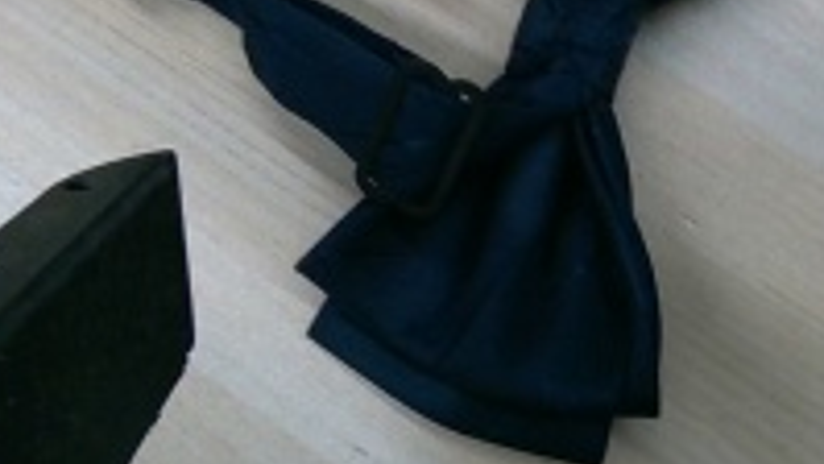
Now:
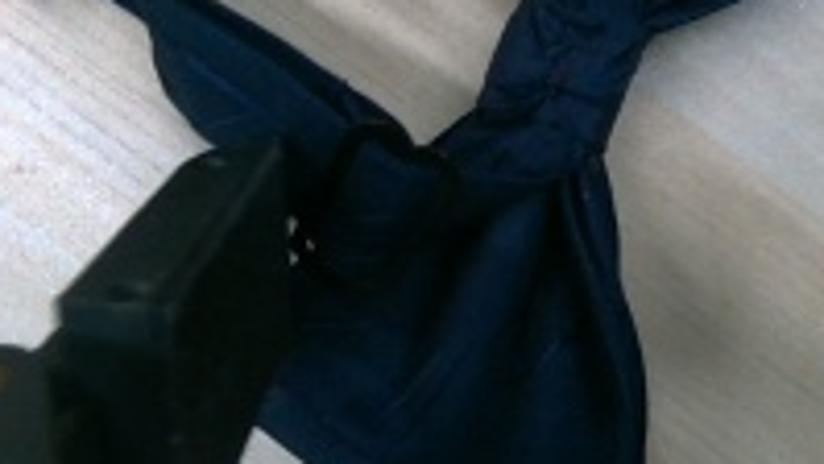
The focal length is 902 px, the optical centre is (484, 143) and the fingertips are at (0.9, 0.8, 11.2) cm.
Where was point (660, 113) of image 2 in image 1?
[661, 77]
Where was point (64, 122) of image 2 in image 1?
[172, 107]
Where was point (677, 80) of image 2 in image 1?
[674, 48]
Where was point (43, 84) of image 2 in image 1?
[156, 78]
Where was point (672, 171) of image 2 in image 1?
[676, 126]
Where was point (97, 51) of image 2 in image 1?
[198, 50]
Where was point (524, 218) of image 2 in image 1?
[546, 149]
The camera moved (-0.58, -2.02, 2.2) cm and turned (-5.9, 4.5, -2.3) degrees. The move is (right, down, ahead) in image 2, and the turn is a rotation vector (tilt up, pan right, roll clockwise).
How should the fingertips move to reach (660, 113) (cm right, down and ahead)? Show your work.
Same point in image 1: (661, 77)
Lens distortion: small
Without the rotation = (661, 77) rotated by (5.9, -4.5, 2.3) degrees = (594, -10)
Shift in y = -10 - 113 = -123 px
Pixels from centre = -10 - 143 = -153 px
Depth = (focal length * move down - pixels from centre * move ahead) / shift = (902 * (-2.02) - (-153) * 2.2) / (-123) = (-1822.04 - (-336.6)) / (-123) = -1485.44 / (-123) = 12.1 cm
Right of the camera = (x - centre x) * depth / focal length = (660 - 484) * 12.1 / 902 = 2.4 cm
Down from the camera = (y - centre y) * depth / focal length = (113 - 143) * 12.1 / 902 = -0.4 cm
From the fingertips = (right, down, depth) - fingertips = (2.4, -0.4, 12.1) - (0.9, 0.8, 11.2) = (1.5, -1.2, 0.9) cm
Between the fingers? maybe
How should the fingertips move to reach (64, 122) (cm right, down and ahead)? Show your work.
Same point in image 1: (172, 107)
Lens distortion: small
Without the rotation = (172, 107) rotated by (5.9, -4.5, 2.3) degrees = (90, -4)
Shift in y = -4 - 122 = -126 px
Pixels from centre = -4 - 143 = -147 px
Depth = (focal length * move down - pixels from centre * move ahead) / shift = (902 * (-2.02) - (-147) * 2.2) / (-126) = (-1822.04 - (-323.4)) / (-126) = -1498.64 / (-126) = 11.9 cm
Right of the camera = (x - centre x) * depth / focal length = (64 - 484) * 11.9 / 902 = -5.5 cm
Down from the camera = (y - centre y) * depth / focal length = (122 - 143) * 11.9 / 902 = -0.3 cm
From the fingertips = (right, down, depth) - fingertips = (-5.5, -0.3, 11.9) - (0.9, 0.8, 11.2) = (-6.4, -1.1, 0.7) cm
Between the fingers? no
